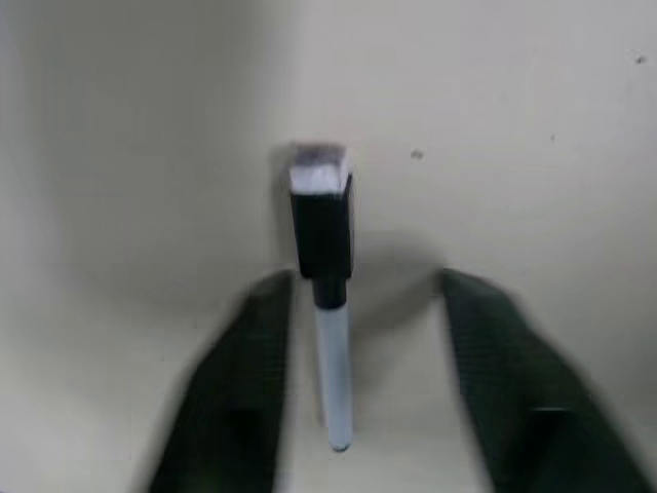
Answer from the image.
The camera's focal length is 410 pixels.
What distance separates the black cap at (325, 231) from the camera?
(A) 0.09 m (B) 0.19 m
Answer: (A) 0.09 m
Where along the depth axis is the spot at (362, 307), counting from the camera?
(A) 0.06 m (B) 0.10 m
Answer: (B) 0.10 m
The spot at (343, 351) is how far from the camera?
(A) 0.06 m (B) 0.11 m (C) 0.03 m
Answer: (B) 0.11 m
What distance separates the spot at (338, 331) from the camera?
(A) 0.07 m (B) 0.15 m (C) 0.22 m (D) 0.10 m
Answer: (D) 0.10 m
